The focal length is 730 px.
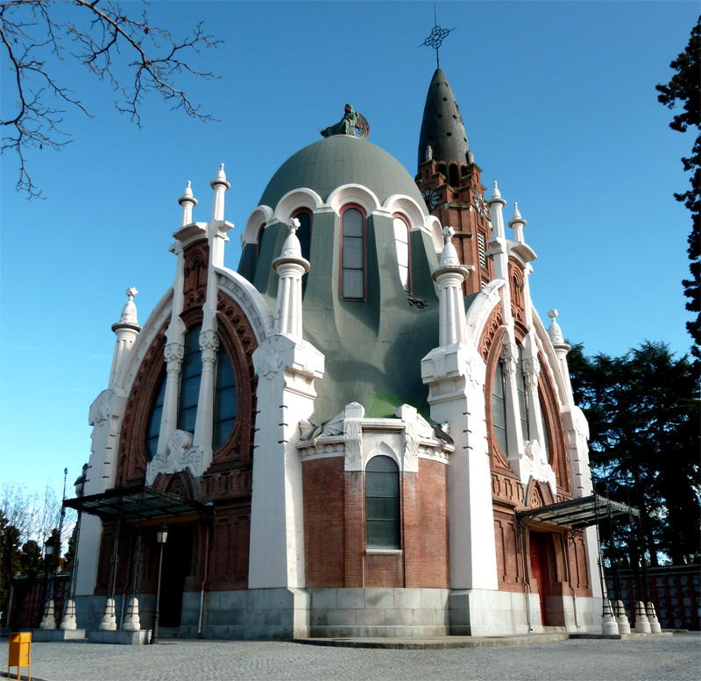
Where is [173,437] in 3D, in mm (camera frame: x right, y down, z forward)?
(-6041, 3311, 24703)

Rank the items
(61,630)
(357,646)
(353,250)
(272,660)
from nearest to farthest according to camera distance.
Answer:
1. (272,660)
2. (357,646)
3. (61,630)
4. (353,250)

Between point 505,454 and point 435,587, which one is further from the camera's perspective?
point 505,454

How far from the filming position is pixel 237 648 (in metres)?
16.5

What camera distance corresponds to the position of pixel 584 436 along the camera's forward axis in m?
30.1

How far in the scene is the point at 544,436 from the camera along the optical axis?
2883 centimetres

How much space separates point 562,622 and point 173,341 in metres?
17.0

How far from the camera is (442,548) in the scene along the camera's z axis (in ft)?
69.6

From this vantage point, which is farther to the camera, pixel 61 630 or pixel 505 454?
pixel 505 454

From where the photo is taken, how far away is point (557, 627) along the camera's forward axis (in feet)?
81.5

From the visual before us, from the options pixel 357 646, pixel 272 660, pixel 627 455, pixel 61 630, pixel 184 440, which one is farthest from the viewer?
pixel 627 455

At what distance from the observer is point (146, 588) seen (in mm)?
23859

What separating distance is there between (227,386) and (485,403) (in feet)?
28.9

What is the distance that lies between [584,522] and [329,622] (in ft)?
36.4

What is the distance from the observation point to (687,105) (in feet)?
60.1

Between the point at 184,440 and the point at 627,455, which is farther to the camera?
the point at 627,455

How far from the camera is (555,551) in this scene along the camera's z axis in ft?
86.4

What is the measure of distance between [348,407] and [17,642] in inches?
483

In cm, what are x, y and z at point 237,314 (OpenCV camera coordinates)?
(-388, -91, 2500)

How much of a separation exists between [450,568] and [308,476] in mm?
4949

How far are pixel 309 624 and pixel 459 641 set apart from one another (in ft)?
15.4

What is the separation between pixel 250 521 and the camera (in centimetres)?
2162

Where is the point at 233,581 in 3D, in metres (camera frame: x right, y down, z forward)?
(-3.44, 7.09, 21.36)
